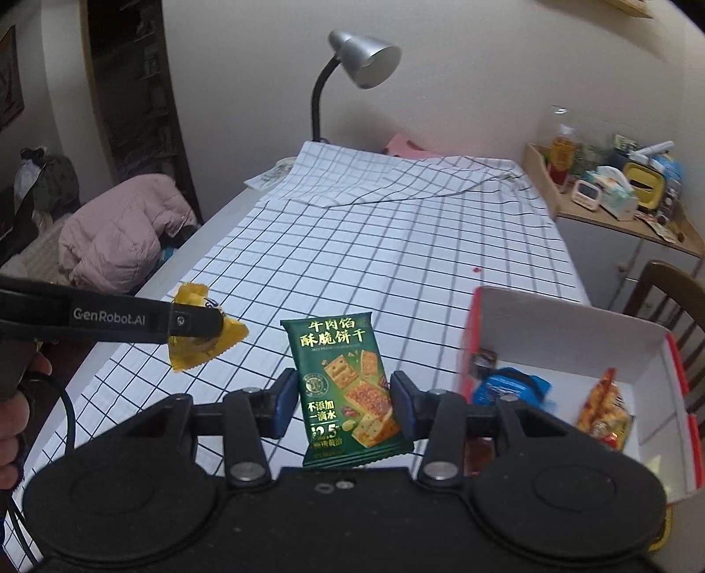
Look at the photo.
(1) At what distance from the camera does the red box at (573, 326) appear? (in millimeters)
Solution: Around 309mm
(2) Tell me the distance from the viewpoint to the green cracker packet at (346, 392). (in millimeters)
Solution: Around 137mm
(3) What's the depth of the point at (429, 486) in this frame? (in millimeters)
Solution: Around 53mm
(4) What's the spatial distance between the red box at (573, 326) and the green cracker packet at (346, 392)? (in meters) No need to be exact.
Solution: Around 0.31m
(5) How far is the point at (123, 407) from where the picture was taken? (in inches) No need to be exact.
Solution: Around 14in
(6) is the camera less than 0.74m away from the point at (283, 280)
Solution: Yes
